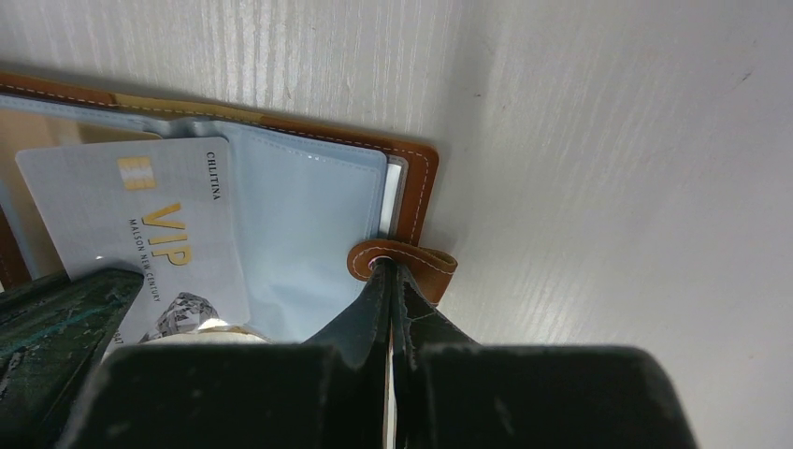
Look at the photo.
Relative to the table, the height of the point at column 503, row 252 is 0.0 centimeters.
